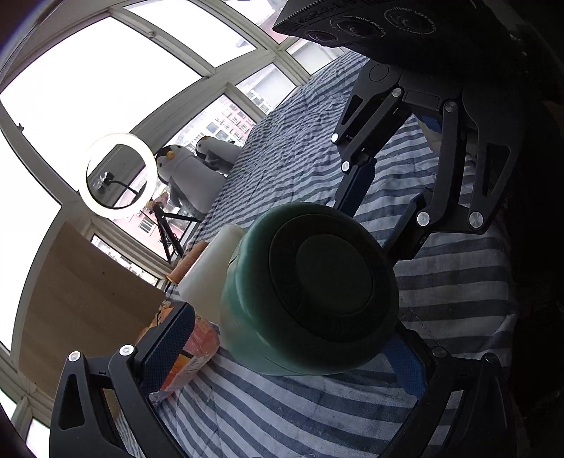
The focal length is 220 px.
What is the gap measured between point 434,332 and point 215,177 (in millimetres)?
736

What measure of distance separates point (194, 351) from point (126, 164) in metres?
0.66

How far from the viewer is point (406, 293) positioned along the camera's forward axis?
120 mm

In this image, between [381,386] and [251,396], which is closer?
[381,386]

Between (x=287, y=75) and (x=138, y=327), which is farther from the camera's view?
(x=287, y=75)

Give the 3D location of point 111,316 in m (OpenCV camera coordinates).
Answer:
(-0.472, 0.213, 0.431)

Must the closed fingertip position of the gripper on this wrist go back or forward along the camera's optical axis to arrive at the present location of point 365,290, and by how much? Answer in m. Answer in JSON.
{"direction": "back", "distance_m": 0.046}

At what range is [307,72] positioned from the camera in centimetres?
131.6

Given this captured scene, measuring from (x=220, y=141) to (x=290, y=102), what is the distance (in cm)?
31.1

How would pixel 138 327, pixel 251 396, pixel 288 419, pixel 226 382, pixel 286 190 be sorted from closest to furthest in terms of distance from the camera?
pixel 288 419, pixel 251 396, pixel 226 382, pixel 286 190, pixel 138 327

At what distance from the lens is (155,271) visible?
620mm

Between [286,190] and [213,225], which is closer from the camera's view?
[286,190]

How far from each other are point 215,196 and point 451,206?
2.252 ft

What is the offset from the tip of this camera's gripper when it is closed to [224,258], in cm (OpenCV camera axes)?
(-5.7, -1.6, 7.8)

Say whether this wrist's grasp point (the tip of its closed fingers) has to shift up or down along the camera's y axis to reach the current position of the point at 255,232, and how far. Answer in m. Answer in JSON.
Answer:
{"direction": "up", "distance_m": 0.037}

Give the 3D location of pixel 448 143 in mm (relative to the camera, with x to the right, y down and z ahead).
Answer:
(81, -47, 74)

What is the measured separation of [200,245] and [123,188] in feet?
1.44

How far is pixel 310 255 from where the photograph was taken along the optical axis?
8.4cm

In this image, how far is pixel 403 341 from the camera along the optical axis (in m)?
0.07

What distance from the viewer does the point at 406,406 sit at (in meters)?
0.07

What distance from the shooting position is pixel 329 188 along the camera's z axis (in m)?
0.25

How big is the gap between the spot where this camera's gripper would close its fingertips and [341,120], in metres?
0.13

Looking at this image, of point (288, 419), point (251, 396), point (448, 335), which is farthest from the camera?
point (251, 396)

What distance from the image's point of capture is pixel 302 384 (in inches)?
5.05

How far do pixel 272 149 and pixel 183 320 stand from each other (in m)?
0.52

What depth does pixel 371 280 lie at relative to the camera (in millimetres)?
88

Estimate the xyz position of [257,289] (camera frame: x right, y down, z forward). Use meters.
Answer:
(-0.008, 0.017, 0.070)
